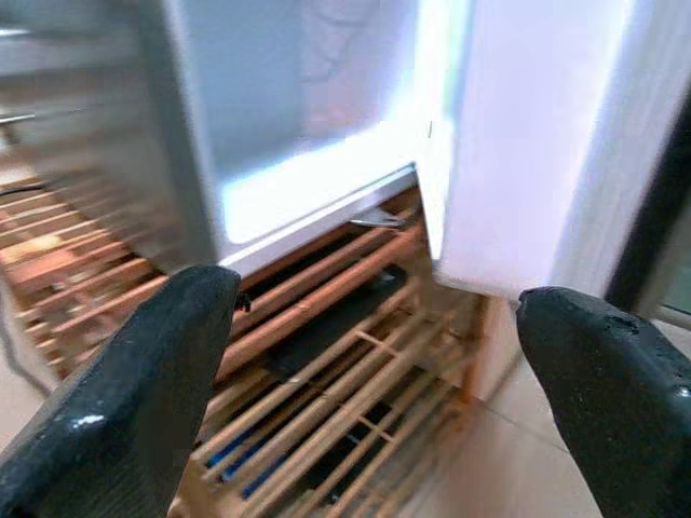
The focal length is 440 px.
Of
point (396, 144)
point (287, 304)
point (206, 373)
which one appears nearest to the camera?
point (206, 373)

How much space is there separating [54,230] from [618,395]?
53.6 cm

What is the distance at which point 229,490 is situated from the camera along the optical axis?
0.408m

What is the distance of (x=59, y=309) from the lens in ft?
1.192

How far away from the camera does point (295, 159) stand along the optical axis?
1.387ft

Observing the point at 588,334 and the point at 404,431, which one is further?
the point at 404,431

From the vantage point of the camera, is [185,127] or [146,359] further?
[185,127]

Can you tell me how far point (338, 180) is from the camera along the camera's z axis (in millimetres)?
458

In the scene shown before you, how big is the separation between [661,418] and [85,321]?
37.5 centimetres

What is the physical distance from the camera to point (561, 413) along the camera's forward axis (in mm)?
86

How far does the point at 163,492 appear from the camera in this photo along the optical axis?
0.070m

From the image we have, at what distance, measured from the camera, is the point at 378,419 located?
27.94 inches

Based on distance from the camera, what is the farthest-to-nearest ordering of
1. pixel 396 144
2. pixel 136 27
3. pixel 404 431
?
pixel 404 431 → pixel 396 144 → pixel 136 27

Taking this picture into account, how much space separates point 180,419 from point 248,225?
311 mm

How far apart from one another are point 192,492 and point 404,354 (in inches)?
12.54

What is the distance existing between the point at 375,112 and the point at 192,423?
0.454 metres

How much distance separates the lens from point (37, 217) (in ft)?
1.647

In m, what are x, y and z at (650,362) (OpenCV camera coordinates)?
(0.046, 0.016, 0.065)

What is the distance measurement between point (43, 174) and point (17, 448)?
58.9 cm

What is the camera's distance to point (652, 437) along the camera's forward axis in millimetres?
63

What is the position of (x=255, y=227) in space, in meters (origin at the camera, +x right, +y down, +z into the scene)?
(-0.076, -0.022, 0.377)

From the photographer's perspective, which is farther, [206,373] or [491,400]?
[491,400]

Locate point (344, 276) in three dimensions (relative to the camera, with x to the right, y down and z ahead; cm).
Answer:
(0.1, 2.2, 40.5)
